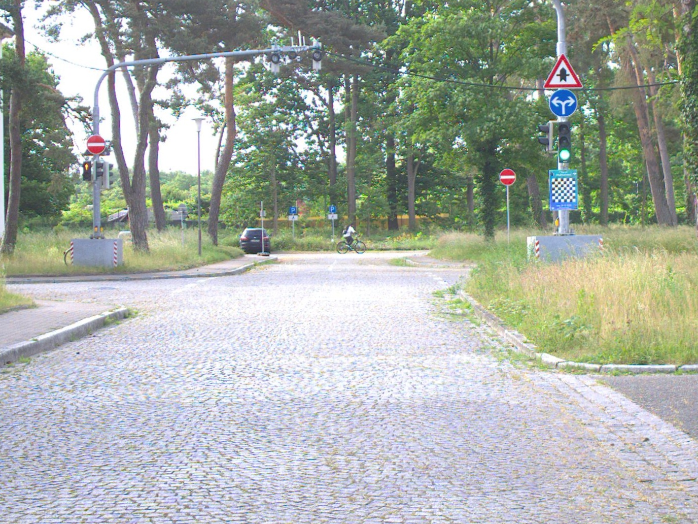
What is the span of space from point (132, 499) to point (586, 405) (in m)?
5.92

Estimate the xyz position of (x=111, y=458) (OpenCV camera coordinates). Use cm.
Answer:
(-152, 124, 1114)

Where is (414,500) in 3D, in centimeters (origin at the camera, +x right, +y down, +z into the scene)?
(35, 129, 944)

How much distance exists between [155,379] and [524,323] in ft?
28.7

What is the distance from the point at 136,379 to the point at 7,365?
113 inches

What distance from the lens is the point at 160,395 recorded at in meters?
15.1

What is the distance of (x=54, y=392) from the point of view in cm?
1594

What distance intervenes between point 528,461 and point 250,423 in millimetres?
2575

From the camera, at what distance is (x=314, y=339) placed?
21.8m

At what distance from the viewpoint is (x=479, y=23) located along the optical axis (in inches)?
2499

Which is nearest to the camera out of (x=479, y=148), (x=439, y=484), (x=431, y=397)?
(x=439, y=484)

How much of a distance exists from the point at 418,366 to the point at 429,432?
538 cm

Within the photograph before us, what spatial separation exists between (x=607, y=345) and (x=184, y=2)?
4024cm

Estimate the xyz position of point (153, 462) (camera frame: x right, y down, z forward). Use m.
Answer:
(-1.22, 1.25, 10.87)

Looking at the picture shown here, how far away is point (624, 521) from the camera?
29.5 feet

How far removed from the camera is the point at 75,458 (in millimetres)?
11139

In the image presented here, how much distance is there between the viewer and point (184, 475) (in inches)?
404

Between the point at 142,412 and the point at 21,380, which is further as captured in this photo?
the point at 21,380

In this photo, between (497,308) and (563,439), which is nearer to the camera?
(563,439)

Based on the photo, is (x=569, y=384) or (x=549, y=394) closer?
(x=549, y=394)

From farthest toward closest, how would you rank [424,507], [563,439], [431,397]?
[431,397], [563,439], [424,507]

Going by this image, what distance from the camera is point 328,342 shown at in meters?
21.5

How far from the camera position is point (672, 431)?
42.3ft
